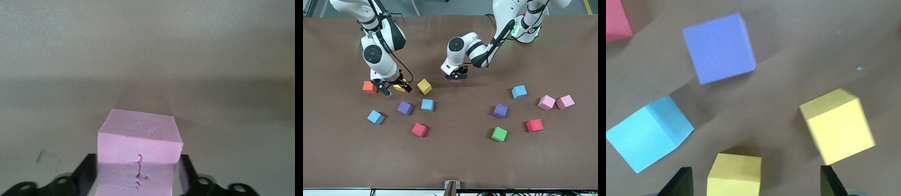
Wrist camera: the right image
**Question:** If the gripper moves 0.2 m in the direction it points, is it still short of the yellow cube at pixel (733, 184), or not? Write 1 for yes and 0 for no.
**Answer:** 0

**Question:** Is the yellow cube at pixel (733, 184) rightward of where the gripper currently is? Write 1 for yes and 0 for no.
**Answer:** 0

